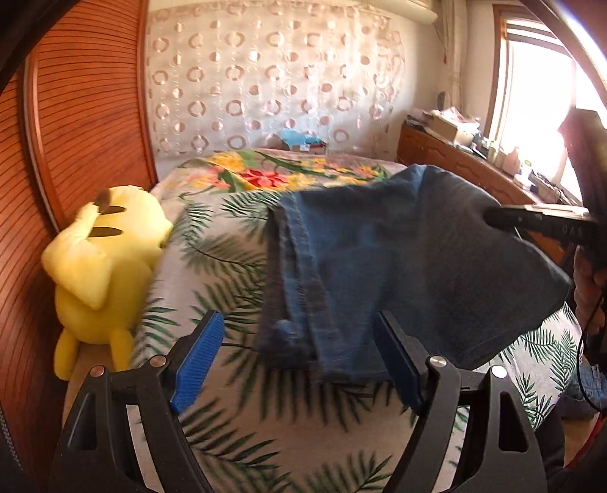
delta depth pixel 373,126 vs pixel 213,373? A rough figure will do. ~1591 mm
Depth ordering question: pixel 419,372 in front of pixel 338,196 relative to the camera? Return a boolean. True
Now determine: pixel 469,105 or pixel 452,372, which is farther from the camera? Pixel 469,105
